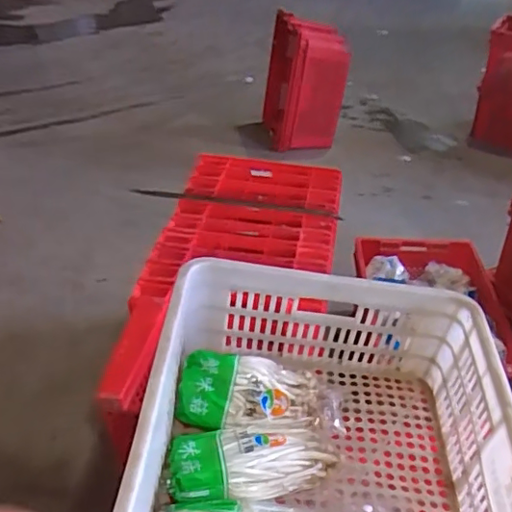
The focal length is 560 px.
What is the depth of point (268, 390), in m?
0.683
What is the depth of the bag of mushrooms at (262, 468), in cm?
64.5
